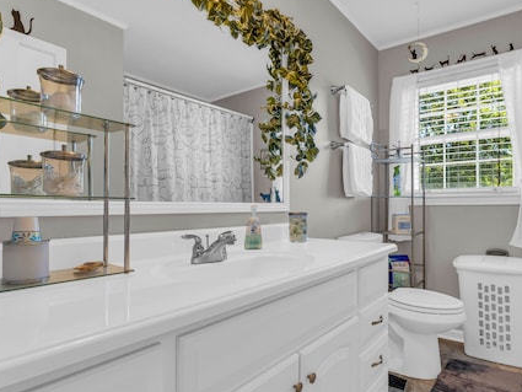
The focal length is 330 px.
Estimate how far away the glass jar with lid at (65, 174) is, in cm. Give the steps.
Endpoints: (62, 145), (62, 196)
True span ≈ 13.6 cm
Apparent span = 196 − 145 = 51 px
Distance = focal length × true span / apparent span = 330 × 13.6 / 51 = 88.0 cm
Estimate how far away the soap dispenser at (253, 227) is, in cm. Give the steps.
Endpoints: (253, 204), (253, 250)
True span ≈ 19.8 cm
Apparent span = 250 − 204 = 46 px
Distance = focal length × true span / apparent span = 330 × 19.8 / 46 = 142.0 cm
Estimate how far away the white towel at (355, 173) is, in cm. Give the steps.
Endpoints: (356, 144), (356, 197)
True span ≈ 37.6 cm
Apparent span = 197 − 144 = 53 px
Distance = focal length × true span / apparent span = 330 × 37.6 / 53 = 234.1 cm
